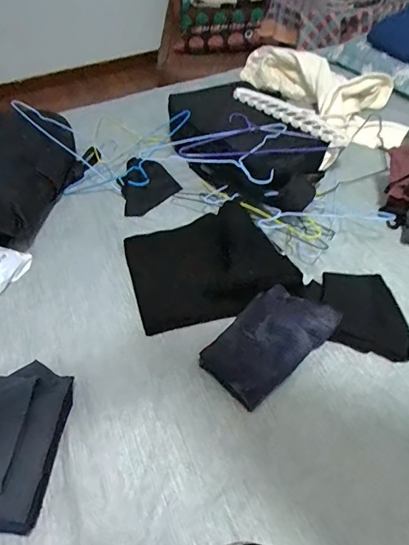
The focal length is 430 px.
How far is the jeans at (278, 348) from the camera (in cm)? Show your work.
Endpoints: (234, 397), (328, 305)
Actual size ≈ 22.6 cm
Size in the image = √((328 - 234)² + (397 - 305)²) = 132 px
Depth = focal length · actual size / size in the image = 430 · 22.6 / 132 = 73.6 cm
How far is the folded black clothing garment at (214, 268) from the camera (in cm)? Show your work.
Endpoints: (144, 330), (302, 272)
Actual size ≈ 33.7 cm
Size in the image = √((302 - 144)² + (330 - 272)²) = 168 px
Depth = focal length · actual size / size in the image = 430 · 33.7 / 168 = 86.3 cm
